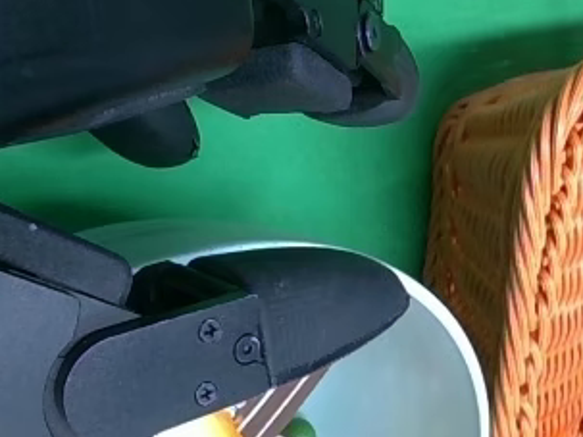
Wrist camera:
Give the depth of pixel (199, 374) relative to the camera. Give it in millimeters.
It's roughly 118 millimeters from the lens.
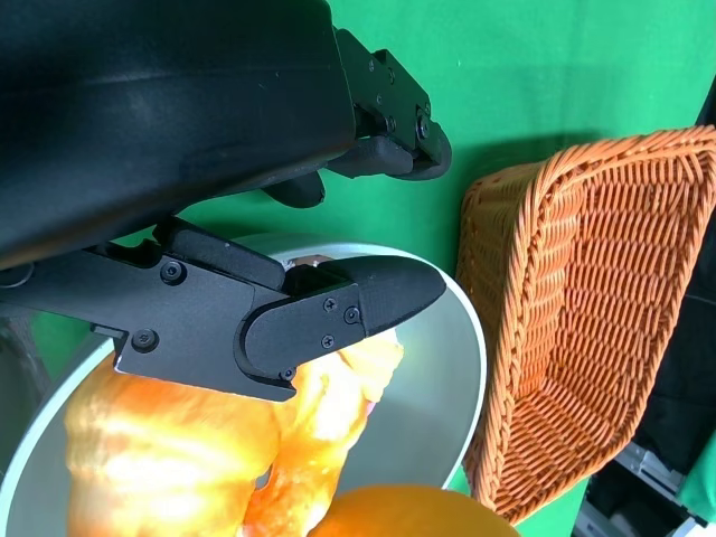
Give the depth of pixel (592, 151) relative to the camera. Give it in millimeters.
It's roughly 217 millimeters from the lens.
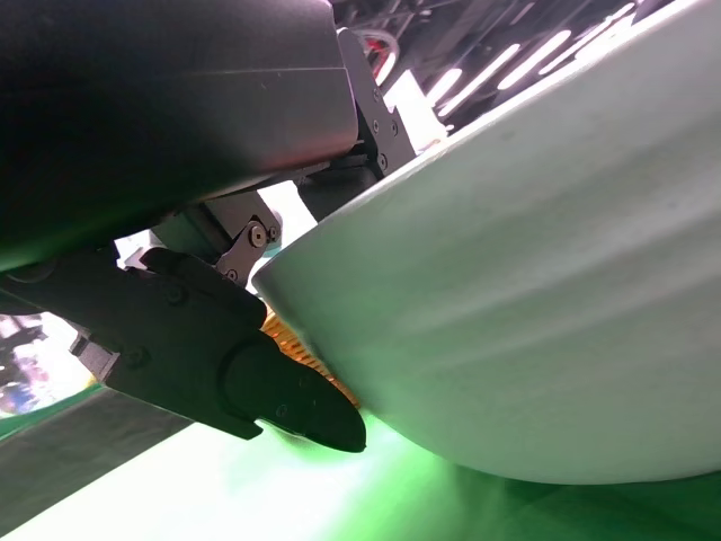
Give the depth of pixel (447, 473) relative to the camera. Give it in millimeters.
It's roughly 164 millimeters from the lens.
